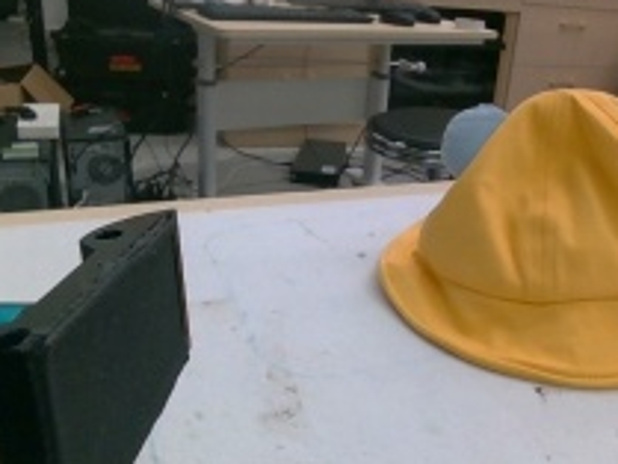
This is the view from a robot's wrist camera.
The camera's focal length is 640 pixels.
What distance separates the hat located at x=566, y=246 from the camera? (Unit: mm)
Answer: approx. 309 mm
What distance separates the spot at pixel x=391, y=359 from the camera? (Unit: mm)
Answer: approx. 312 mm
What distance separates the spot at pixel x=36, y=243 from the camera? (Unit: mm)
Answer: approx. 411 mm
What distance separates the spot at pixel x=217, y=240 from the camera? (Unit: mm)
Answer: approx. 423 mm
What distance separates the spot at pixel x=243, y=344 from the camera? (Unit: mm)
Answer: approx. 319 mm
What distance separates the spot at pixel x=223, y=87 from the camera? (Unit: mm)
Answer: approx. 1879 mm
